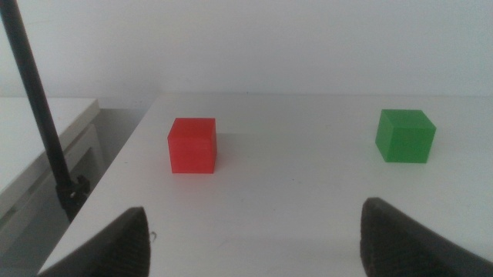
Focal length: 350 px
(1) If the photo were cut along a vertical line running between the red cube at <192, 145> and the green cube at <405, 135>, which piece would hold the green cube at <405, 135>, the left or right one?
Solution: right
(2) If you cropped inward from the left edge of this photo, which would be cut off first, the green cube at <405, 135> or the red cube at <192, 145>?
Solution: the red cube
